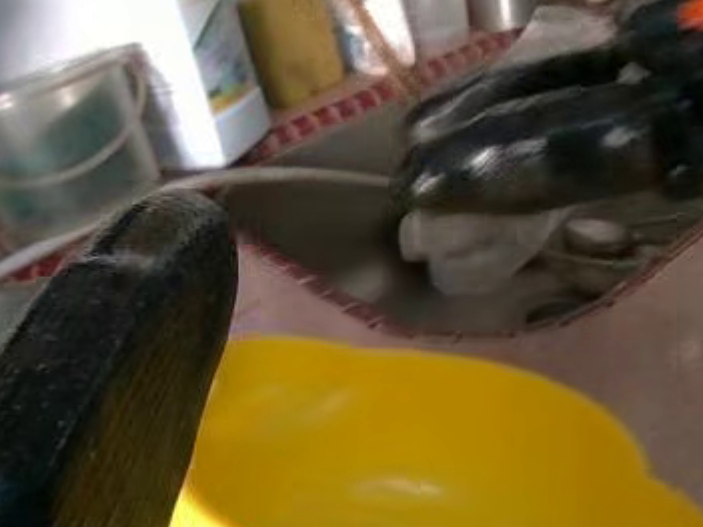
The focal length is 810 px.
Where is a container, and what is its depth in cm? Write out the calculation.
Position in the image: (53, 151)
Edge pixels: (28, 76), (86, 222)
Apparent size = √((86 − 28)² + (222 − 76)²) = 157 px
True size ≈ 9.2 cm
Distance = focal length × true size ÷ apparent size = 810 × 9.2 ÷ 157 = 47.5 cm
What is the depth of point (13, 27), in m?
0.548
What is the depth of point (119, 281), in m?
0.073
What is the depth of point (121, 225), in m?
0.086
